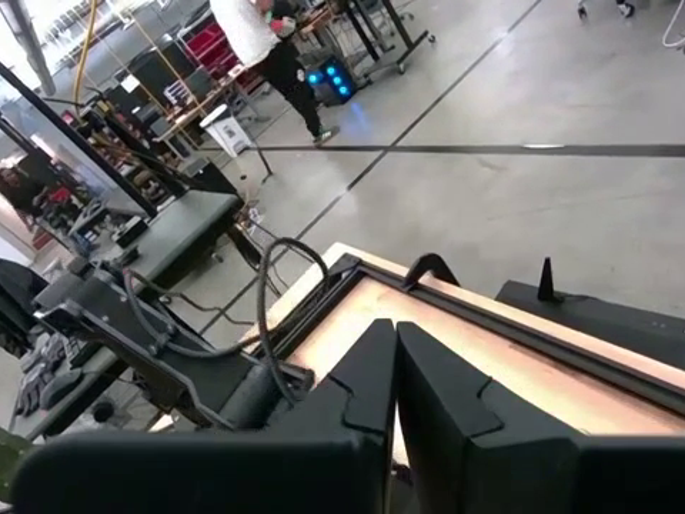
Which of the point at (x=159, y=29) and the point at (x=357, y=304) is at the front, depth-wise?

The point at (x=357, y=304).

Estimate the true distance between the point at (x=660, y=286) and the point at (x=308, y=72). [metres]

4.28 metres.

Which object, the point at (x=501, y=166) or the point at (x=314, y=200), has more distance to the camera?

The point at (x=314, y=200).

